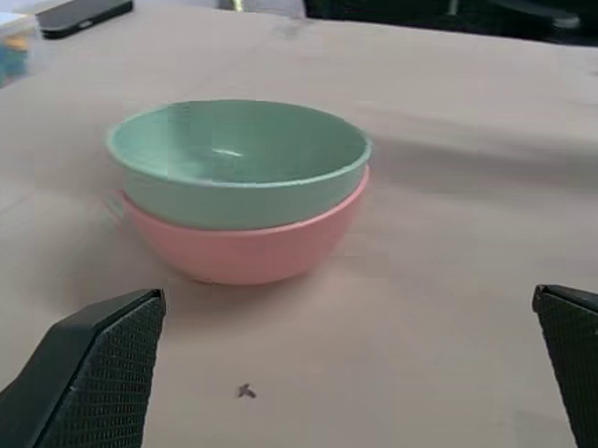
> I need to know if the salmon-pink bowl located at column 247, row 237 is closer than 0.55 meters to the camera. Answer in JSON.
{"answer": true}
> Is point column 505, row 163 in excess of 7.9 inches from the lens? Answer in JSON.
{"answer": true}
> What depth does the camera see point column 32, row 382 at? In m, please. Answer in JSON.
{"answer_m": 0.066}
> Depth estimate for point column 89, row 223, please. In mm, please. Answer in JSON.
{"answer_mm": 350}
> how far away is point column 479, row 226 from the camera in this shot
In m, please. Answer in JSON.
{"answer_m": 0.341}
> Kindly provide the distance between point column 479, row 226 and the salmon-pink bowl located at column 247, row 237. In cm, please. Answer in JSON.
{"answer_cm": 16.2}
